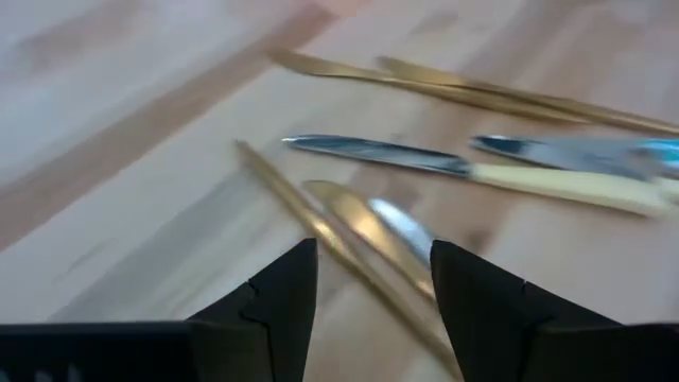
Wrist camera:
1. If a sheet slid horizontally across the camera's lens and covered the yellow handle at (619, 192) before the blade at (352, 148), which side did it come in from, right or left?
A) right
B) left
A) right
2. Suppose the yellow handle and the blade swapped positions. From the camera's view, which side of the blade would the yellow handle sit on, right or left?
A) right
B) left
B) left
